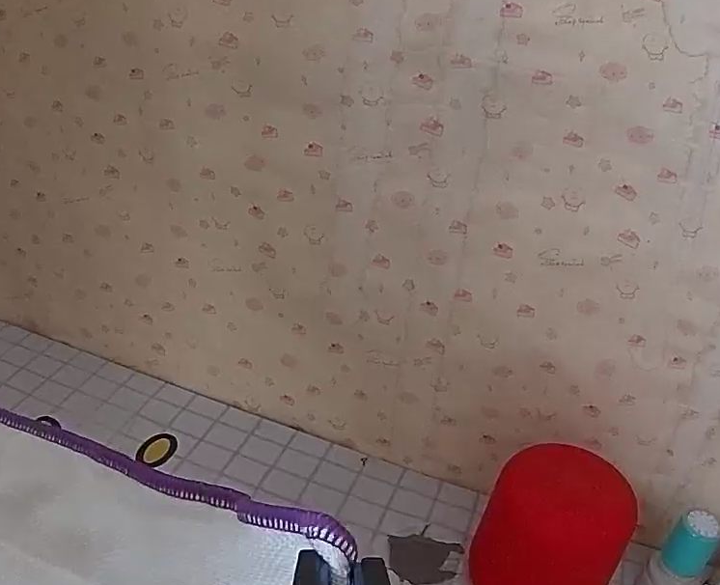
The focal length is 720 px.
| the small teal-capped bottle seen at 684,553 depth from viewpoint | 13.5 inches. |
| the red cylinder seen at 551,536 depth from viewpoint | 12.3 inches. |
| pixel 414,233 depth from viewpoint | 14.8 inches. |
